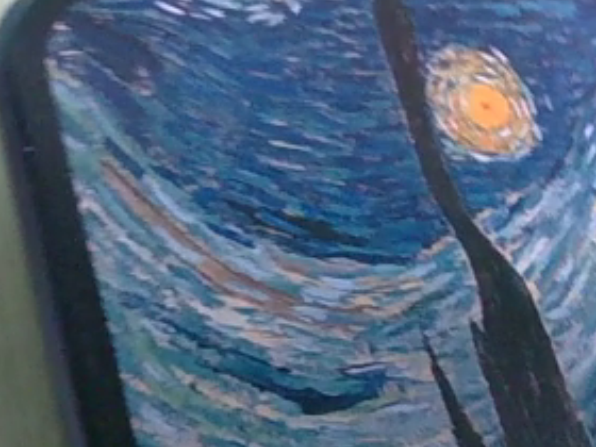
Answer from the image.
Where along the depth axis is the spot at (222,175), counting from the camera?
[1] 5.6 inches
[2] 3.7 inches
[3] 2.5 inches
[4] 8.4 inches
[2]
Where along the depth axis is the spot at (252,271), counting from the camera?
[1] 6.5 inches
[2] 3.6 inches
[2]
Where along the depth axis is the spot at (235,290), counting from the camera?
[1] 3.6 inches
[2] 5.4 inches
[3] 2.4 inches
[1]
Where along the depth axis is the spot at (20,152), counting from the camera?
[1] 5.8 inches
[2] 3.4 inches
[2]
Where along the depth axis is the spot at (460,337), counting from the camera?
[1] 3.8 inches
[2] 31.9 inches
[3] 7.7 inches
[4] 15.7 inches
[1]
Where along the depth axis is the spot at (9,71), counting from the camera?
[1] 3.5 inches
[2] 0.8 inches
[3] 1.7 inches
[1]
